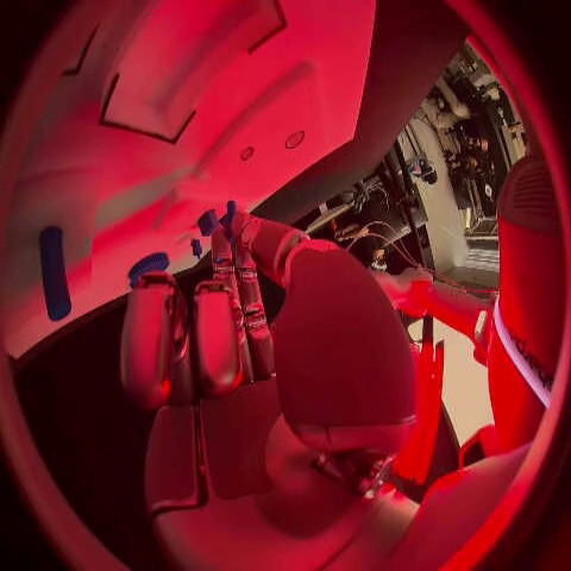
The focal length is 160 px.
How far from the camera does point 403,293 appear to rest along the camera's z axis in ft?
1.284

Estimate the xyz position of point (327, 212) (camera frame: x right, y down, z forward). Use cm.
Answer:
(44.7, -56.4, 146.5)

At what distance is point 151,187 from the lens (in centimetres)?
8.7

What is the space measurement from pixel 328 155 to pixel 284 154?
10.5 centimetres

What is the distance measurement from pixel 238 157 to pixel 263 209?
18.9 centimetres

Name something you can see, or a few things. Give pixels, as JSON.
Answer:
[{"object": "blue bar", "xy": [54, 271]}]

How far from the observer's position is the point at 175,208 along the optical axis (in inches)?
4.96

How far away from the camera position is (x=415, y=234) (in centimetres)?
49.0

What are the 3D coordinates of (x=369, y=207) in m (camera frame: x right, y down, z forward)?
(0.799, -0.565, 1.276)

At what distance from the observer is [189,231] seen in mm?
183

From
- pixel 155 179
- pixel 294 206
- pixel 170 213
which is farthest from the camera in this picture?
pixel 294 206

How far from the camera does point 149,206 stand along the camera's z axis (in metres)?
0.100

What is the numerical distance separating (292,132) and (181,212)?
0.123 metres

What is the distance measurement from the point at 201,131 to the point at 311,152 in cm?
14.8

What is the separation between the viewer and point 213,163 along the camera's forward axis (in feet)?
0.351

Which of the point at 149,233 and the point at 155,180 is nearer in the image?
the point at 155,180

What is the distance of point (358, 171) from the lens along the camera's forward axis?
0.401 meters
